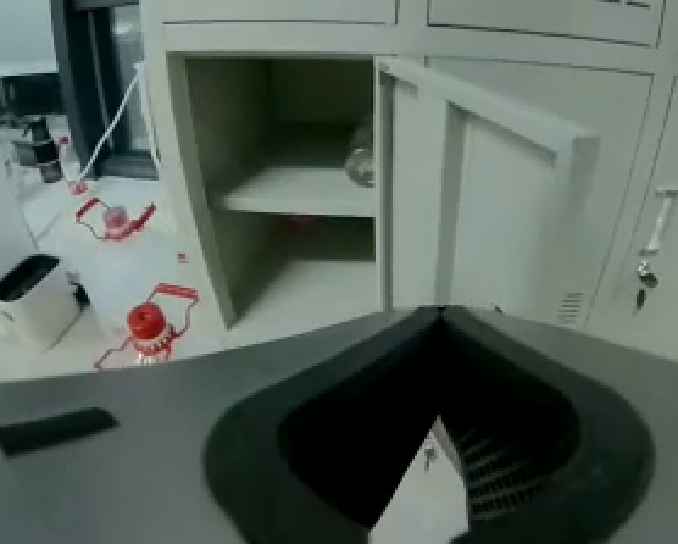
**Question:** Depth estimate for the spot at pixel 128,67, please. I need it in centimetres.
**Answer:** 128.5 centimetres

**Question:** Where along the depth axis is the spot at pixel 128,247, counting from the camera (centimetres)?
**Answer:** 94.4 centimetres

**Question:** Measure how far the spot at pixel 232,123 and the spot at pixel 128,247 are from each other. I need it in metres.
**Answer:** 0.543 metres

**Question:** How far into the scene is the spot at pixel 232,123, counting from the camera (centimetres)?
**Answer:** 57.7 centimetres

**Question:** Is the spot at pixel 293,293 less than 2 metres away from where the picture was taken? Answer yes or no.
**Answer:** yes

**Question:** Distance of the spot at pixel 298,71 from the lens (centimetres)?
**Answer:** 71.4 centimetres

